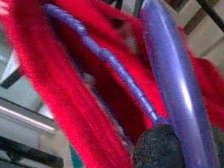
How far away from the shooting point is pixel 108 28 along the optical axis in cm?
18.4

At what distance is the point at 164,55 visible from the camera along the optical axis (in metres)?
0.066

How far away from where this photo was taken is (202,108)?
6.2cm

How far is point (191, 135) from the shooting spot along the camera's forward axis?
62mm

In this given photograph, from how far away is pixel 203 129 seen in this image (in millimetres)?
61

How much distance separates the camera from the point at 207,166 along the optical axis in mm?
59

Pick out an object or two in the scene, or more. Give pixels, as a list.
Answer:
- purple hanger [176, 111]

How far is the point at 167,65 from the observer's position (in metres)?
0.065

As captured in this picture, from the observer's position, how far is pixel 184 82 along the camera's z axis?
63 millimetres

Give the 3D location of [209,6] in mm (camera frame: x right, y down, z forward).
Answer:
(358, -283, 1113)
